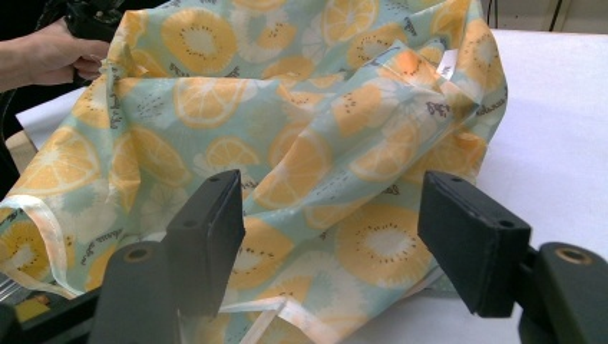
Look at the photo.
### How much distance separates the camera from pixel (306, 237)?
5.7 inches

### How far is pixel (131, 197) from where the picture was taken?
7.6 inches

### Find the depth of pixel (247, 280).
5.8 inches

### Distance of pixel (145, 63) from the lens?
8.3 inches

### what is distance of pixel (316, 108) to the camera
5.8 inches

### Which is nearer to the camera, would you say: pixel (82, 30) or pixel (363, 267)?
pixel (363, 267)

